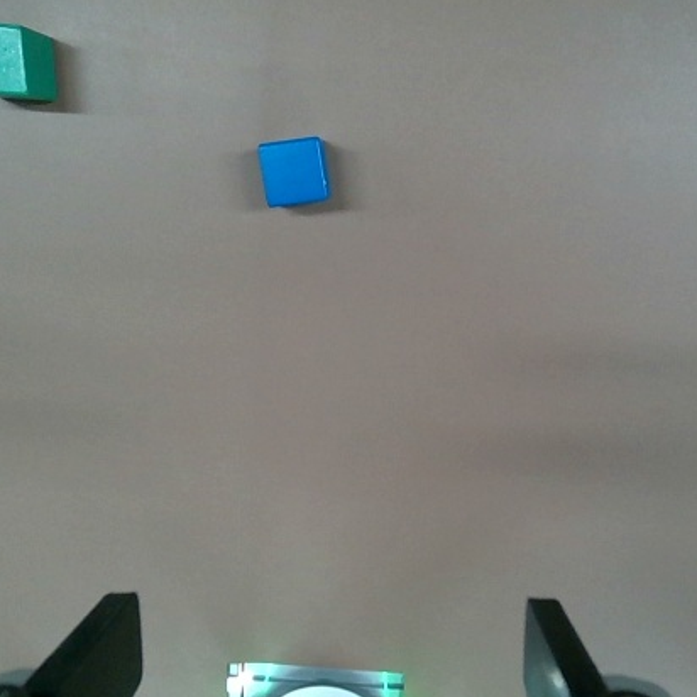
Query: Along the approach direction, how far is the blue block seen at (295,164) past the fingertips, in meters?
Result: 0.377
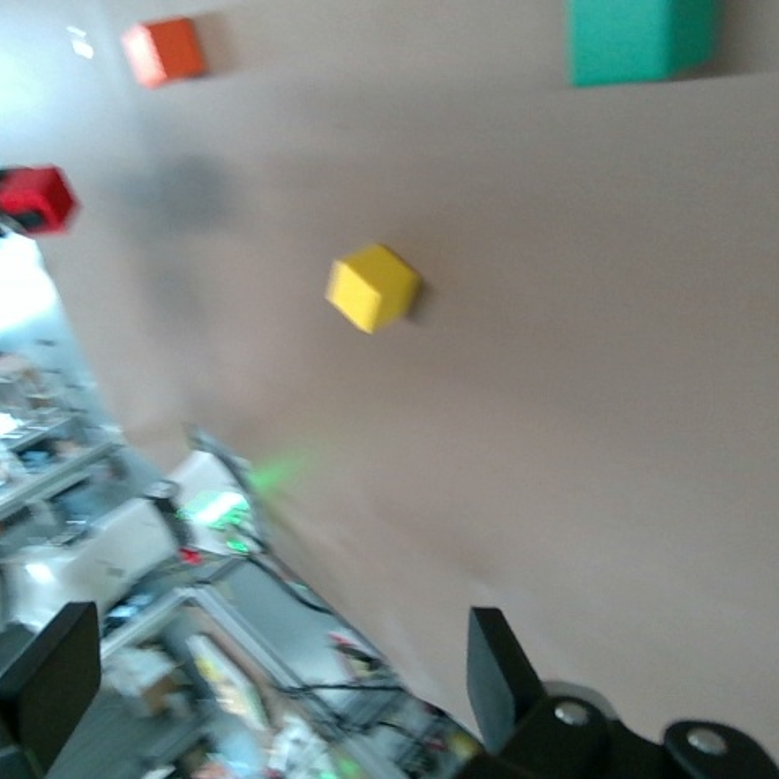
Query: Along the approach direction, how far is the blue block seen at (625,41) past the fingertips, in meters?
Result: 0.155
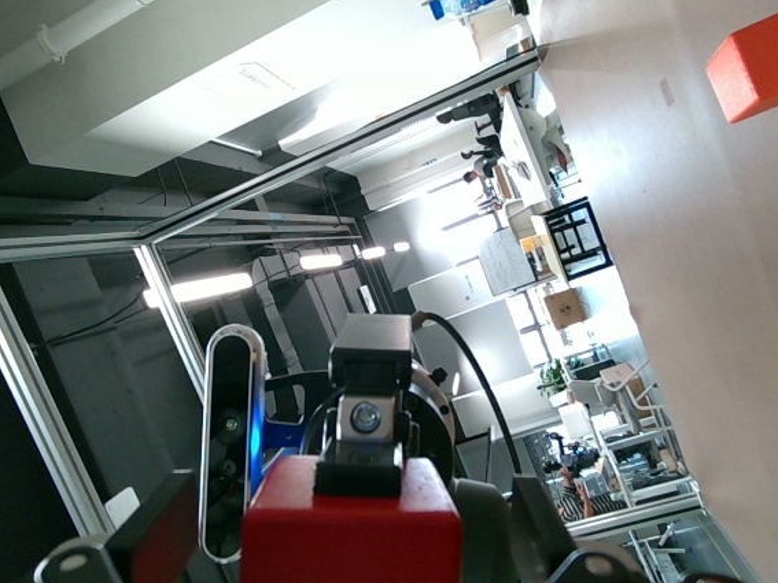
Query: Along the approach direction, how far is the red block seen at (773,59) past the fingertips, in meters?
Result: 0.195
